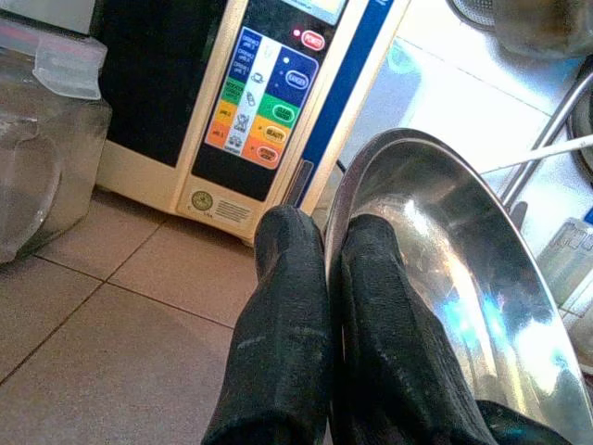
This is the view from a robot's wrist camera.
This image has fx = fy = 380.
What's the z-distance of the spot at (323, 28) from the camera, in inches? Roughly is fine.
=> 12 inches
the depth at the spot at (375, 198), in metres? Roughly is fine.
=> 0.17 metres
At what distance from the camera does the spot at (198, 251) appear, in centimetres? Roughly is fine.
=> 34 centimetres
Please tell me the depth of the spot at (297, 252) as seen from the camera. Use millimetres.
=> 77 millimetres
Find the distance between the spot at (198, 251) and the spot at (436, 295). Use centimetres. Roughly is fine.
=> 22 centimetres
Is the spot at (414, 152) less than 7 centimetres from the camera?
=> no
